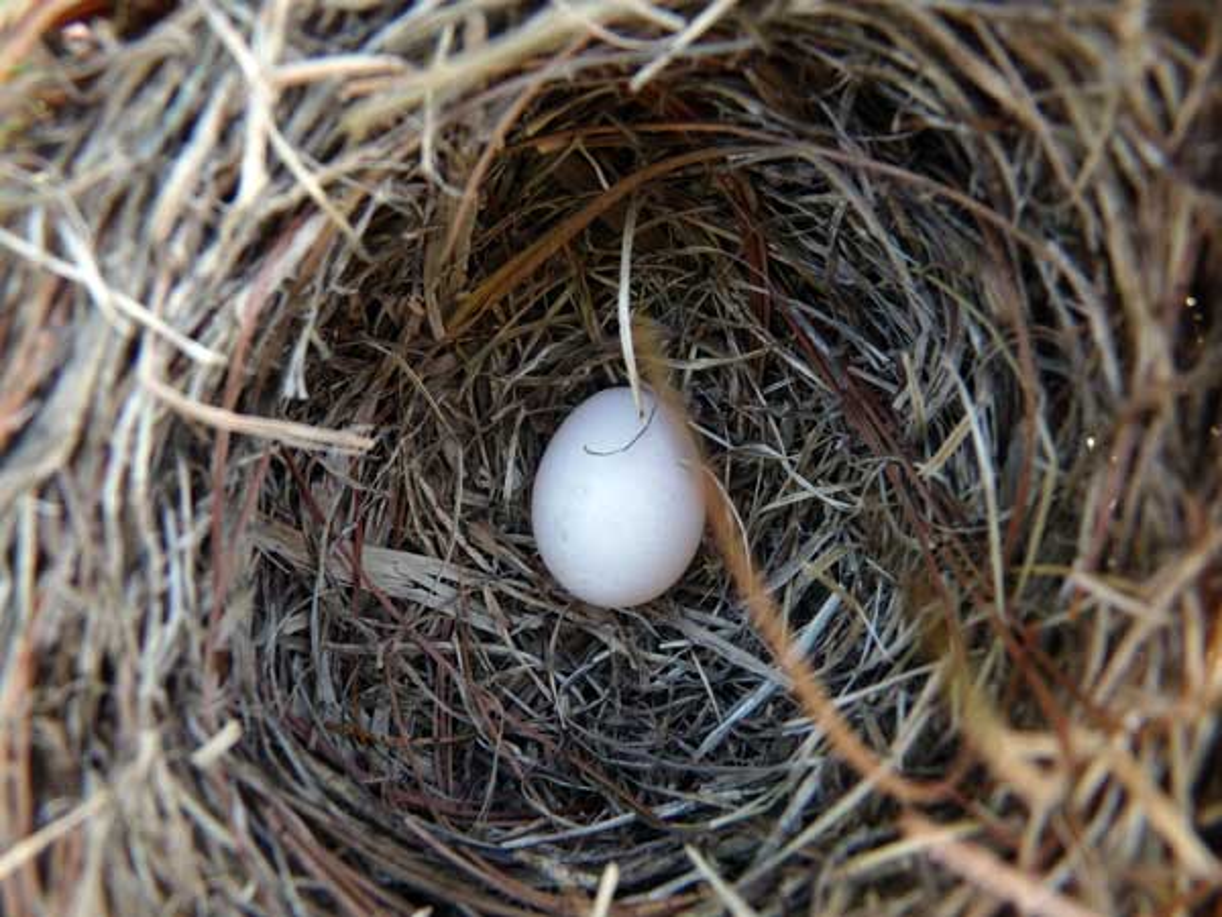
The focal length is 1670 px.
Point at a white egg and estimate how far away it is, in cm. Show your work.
Pixel: (618, 500)
Opposite edges: (612, 606), (624, 388)
Size in the image = √((624 − 612)² + (606 − 388)²) = 218 px
Physical size ≈ 1.8 cm
Depth = focal length × physical size ÷ size in the image = 1670 × 1.8 ÷ 218 = 13.8 cm
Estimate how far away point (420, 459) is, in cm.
14.7
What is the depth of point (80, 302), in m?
0.115
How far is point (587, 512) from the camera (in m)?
0.140
